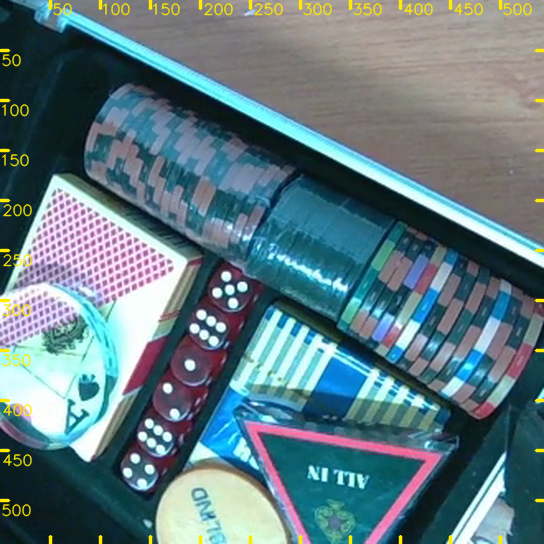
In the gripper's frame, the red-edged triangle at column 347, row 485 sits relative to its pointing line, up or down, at 3.7in down.
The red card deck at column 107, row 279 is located 5.8in from the end effector's fingertips.
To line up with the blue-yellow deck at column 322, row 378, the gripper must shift right.
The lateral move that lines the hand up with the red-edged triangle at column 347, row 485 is 1.5in to the right.
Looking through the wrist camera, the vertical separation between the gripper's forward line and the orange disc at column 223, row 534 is 5.0in down.
